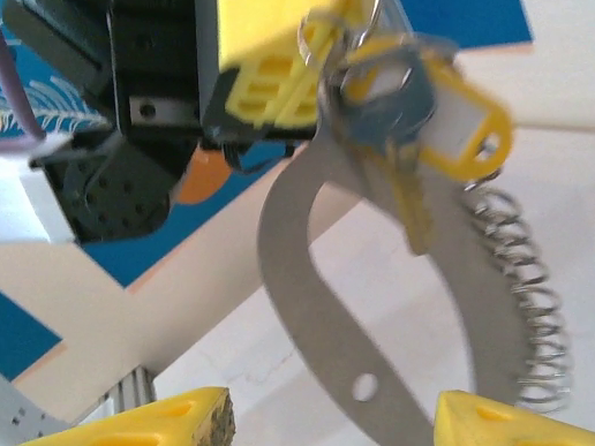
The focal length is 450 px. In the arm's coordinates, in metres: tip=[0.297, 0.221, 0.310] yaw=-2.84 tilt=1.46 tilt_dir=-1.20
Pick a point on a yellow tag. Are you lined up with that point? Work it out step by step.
Yellow tag: pixel (468, 134)
Where the gripper would land if lowered straight down: below the image
Offset right in the image: about 0.048 m
Offset up in the image: about 0.048 m
Image right, in the arm's axes = (cos(yaw), sin(yaw)) = (cos(-2.84), sin(-2.84)) = (-0.955, -0.297)
Image up, in the arm's axes = (-sin(yaw), cos(yaw)) = (0.297, -0.955)
Move = offset right * image right + offset up * image up = 0.048 * (-0.955, -0.297) + 0.048 * (0.297, -0.955) = (-0.032, -0.060) m
Target = tip + move = (0.297, 0.221) + (-0.032, -0.060) = (0.265, 0.161) m
Length of the move = sqrt((-0.032)^2 + (-0.060)^2) = 0.068 m
Lined up (within 0.02 m)? 0.068 >= 0.02, so no
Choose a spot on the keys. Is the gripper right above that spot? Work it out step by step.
Keys: pixel (393, 104)
Where the gripper would land if lowered straight down: below the image
Offset right in the image: about 0.036 m
Offset up in the image: about 0.049 m
Image right, in the arm's axes = (cos(yaw), sin(yaw)) = (cos(-2.84), sin(-2.84)) = (-0.955, -0.297)
Image up, in the arm's axes = (-sin(yaw), cos(yaw)) = (0.297, -0.955)
Move = offset right * image right + offset up * image up = 0.036 * (-0.955, -0.297) + 0.049 * (0.297, -0.955) = (-0.020, -0.057) m
Target = tip + move = (0.297, 0.221) + (-0.020, -0.057) = (0.277, 0.164) m
Length of the move = sqrt((-0.020)^2 + (-0.057)^2) = 0.060 m
Lined up (within 0.02 m)? 0.060 >= 0.02, so no
